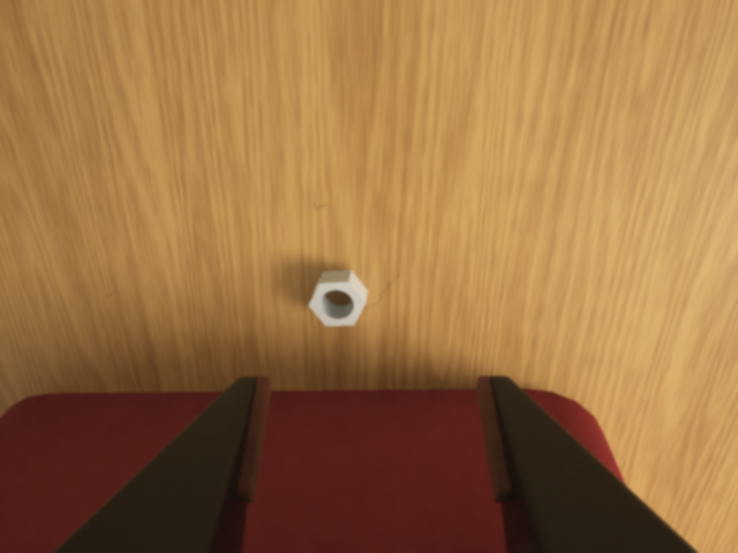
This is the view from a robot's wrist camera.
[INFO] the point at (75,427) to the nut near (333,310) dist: 4.0 inches
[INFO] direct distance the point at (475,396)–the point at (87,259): 5.6 inches
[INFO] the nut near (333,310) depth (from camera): 7.0 inches
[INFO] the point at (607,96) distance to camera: 5.7 inches
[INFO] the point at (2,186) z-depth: 6.7 inches
